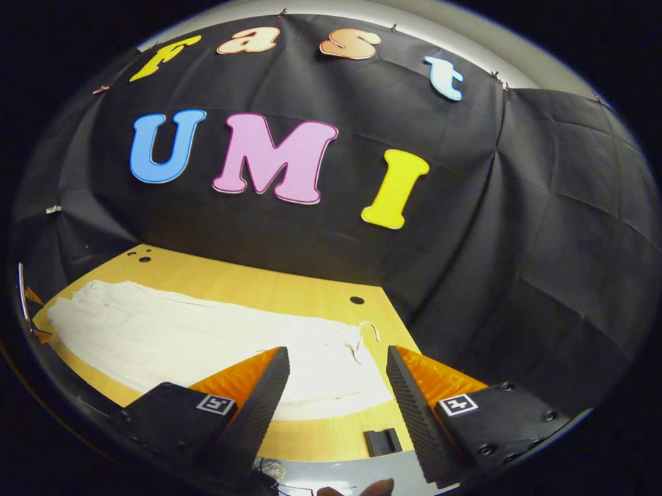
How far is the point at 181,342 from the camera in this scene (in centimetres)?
34.5

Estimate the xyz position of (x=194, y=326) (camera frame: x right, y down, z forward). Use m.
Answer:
(-0.321, 0.204, 0.412)

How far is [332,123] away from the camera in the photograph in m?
0.599

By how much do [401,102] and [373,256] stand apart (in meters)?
0.680

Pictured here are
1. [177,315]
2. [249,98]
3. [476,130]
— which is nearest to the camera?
[177,315]

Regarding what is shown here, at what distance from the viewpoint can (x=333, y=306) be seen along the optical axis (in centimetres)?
68.9

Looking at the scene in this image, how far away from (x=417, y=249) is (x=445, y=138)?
1.736 feet

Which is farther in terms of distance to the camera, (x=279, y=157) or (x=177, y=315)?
(x=279, y=157)

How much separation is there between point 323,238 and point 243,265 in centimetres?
33.9

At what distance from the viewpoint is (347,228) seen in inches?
30.38

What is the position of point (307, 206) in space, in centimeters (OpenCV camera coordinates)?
(-7.6, -15.6, 71.4)

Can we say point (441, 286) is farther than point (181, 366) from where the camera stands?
Yes

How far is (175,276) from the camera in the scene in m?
0.599

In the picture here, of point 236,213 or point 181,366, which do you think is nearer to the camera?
point 181,366

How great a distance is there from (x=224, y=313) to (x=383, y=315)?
19.56 inches

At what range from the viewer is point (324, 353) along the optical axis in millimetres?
451

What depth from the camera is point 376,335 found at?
0.571 m

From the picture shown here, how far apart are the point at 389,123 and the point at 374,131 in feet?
0.229

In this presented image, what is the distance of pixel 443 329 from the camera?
0.776 meters

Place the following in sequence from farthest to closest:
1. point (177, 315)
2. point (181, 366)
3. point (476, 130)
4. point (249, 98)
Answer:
1. point (476, 130)
2. point (249, 98)
3. point (177, 315)
4. point (181, 366)

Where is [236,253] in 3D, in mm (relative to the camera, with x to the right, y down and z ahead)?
(-355, 23, 773)

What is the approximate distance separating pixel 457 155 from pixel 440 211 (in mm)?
278

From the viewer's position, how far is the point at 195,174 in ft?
1.958
